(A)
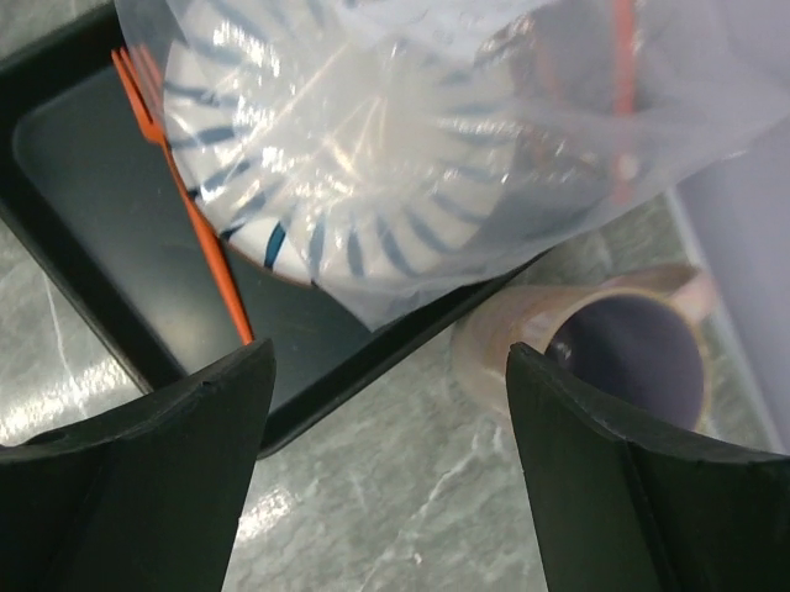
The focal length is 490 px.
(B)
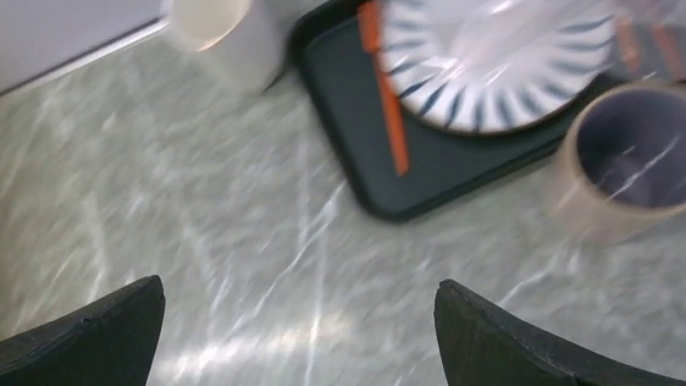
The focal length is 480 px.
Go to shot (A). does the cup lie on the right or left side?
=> Right.
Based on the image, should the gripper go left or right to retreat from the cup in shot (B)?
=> Right.
